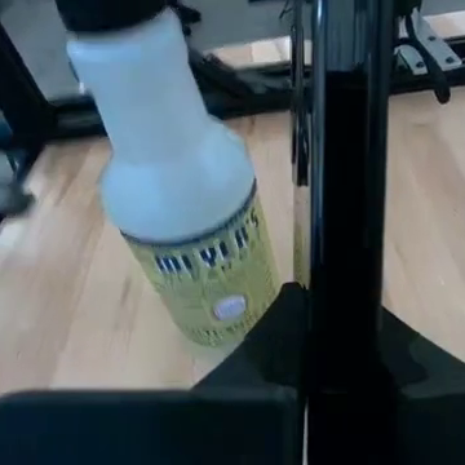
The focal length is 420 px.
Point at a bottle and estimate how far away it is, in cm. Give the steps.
Position in the image: (177, 182)
Endpoints: (100, 182), (246, 148)
Apparent size = √((246 - 100)² + (182 - 148)²) = 150 px
Physical size ≈ 6.3 cm
Distance from the camera = focal length × physical size / apparent size = 420 × 6.3 / 150 = 17.6 cm
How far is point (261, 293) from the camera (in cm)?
22.4
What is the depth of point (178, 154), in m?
0.162
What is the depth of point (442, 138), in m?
0.369
